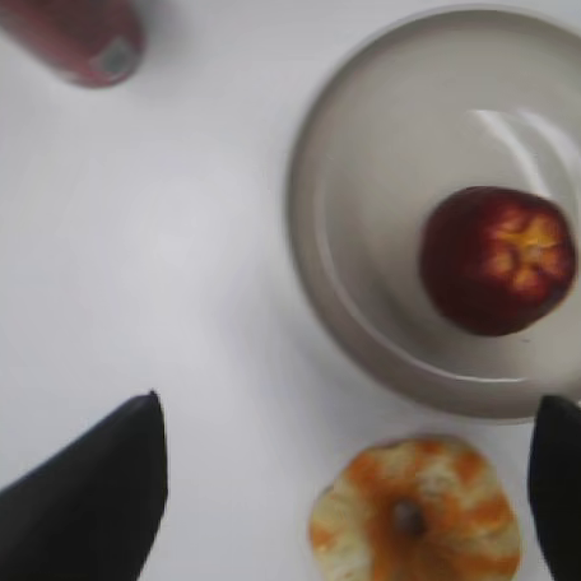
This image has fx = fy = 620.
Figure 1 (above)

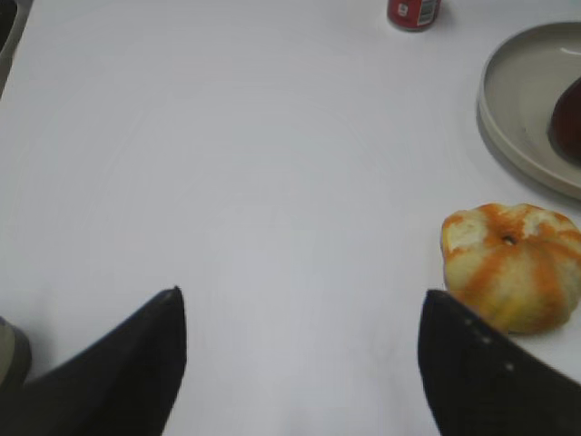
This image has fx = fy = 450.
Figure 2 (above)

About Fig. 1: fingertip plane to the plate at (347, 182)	24.5 cm.
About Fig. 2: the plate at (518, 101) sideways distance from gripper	Right by 21.7 cm.
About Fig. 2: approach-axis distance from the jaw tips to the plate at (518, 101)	34.8 cm.
